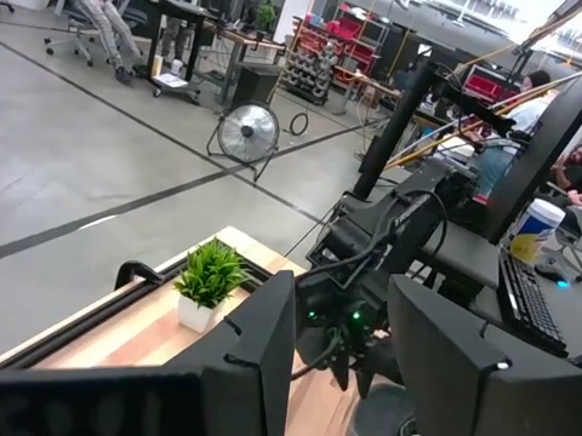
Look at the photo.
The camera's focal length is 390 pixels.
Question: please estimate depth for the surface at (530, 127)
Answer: 1.09 m.

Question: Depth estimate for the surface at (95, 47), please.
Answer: 4.79 m.

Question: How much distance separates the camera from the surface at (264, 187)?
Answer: 3.34 m.

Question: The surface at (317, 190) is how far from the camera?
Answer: 3.62 m.

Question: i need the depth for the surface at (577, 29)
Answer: 4.12 m.

